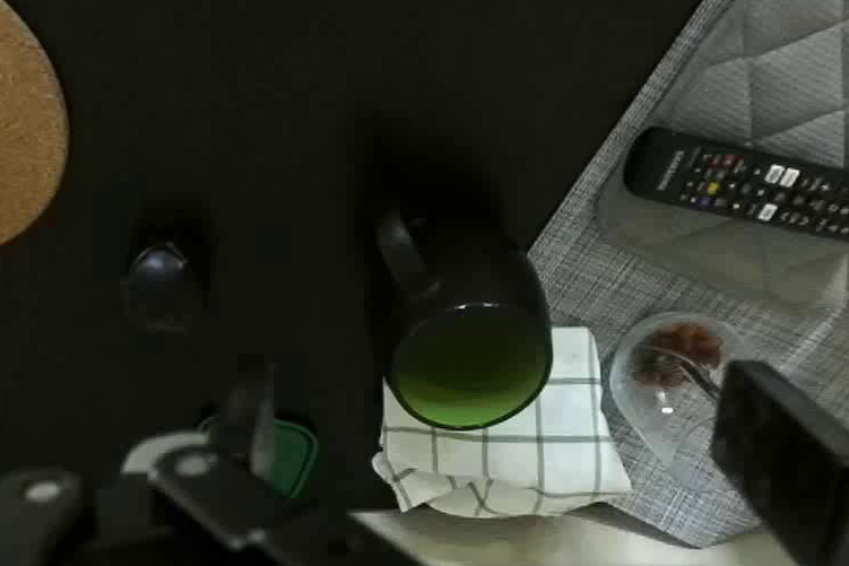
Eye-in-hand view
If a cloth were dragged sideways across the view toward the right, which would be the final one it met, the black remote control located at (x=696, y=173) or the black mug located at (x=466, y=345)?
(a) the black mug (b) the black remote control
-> (b)
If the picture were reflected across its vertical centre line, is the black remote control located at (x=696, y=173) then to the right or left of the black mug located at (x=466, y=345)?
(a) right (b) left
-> (b)
